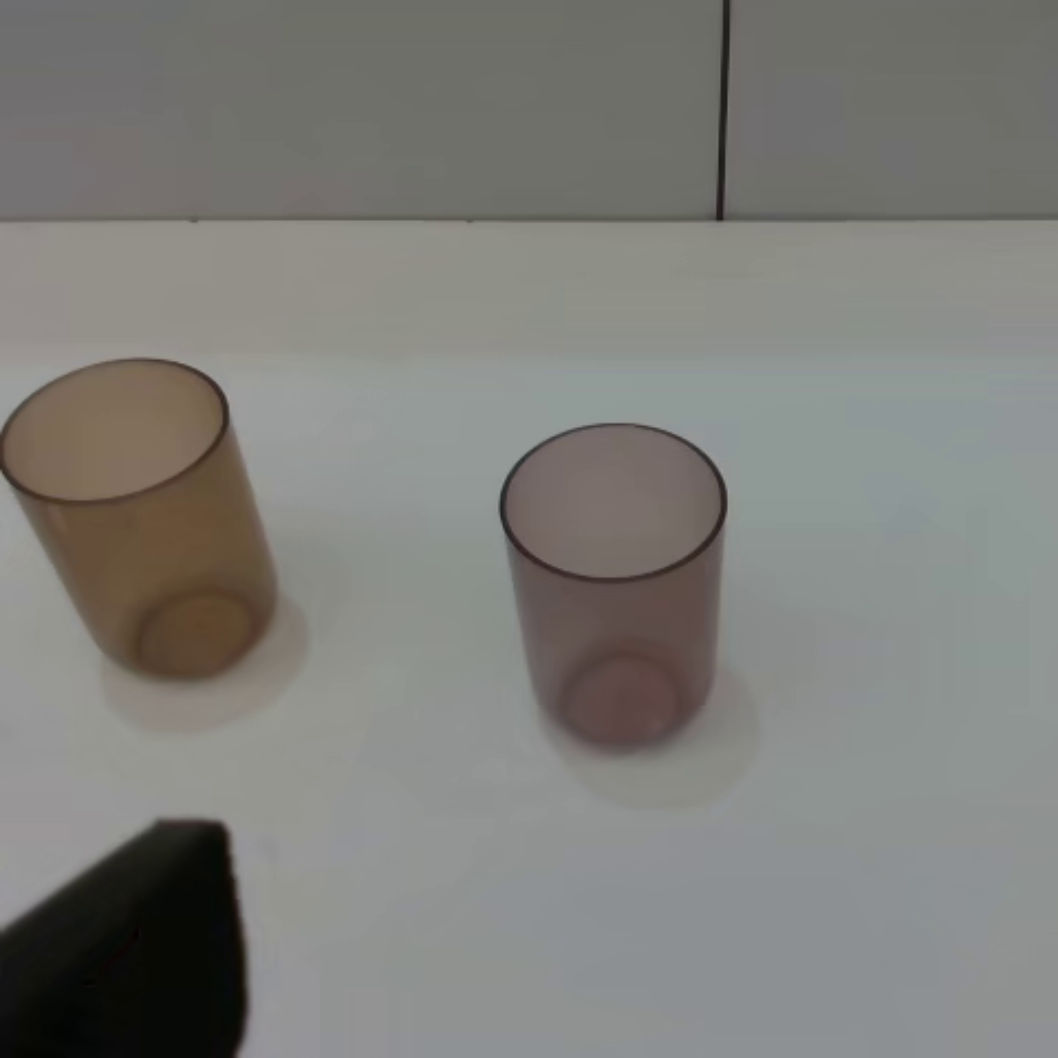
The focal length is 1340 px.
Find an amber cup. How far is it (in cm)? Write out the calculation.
Location: (144, 519)
Edge pixels: (78, 371), (237, 661)
Apparent span = sqrt((237 - 78)^2 + (661 - 371)^2) = 331 px
Physical span: about 10.6 cm
Depth = focal length * physical span / apparent span = 1340 * 10.6 / 331 = 42.9 cm
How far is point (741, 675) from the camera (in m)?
0.467
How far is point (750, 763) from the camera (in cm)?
44.3
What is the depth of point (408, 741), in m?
0.443
